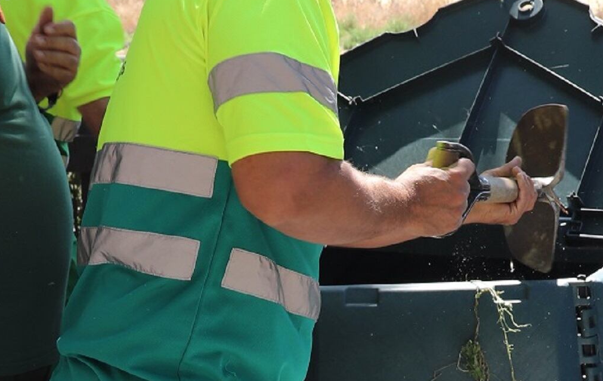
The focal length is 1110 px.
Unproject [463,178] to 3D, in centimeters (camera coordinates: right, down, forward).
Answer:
(27, -2, 188)

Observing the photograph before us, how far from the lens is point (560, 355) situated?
2.24m

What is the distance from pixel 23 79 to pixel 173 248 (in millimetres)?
677

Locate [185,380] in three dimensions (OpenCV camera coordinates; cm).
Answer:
(-18, 29, 171)

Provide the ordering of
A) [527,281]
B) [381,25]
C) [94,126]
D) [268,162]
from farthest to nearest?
1. [381,25]
2. [94,126]
3. [527,281]
4. [268,162]

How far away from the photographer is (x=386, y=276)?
3186 mm

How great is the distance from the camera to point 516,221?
221cm

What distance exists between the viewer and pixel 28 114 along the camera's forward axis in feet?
7.15

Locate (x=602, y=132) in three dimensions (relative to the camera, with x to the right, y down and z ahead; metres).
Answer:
(0.80, -0.15, 2.95)

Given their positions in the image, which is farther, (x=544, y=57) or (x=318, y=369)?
(x=544, y=57)

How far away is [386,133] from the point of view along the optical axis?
10.6ft

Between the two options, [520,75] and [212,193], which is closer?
[212,193]

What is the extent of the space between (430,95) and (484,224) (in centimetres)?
47

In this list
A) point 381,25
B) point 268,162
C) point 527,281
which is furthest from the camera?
point 381,25

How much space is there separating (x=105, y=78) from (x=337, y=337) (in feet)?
3.22

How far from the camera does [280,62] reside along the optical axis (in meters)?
1.57

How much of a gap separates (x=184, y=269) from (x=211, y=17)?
387 millimetres

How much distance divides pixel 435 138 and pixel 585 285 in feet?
3.22

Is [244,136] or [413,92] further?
[413,92]

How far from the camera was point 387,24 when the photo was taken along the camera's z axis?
25.7 meters

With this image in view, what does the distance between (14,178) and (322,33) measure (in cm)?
78

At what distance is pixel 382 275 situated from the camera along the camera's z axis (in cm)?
318

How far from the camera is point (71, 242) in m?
2.35
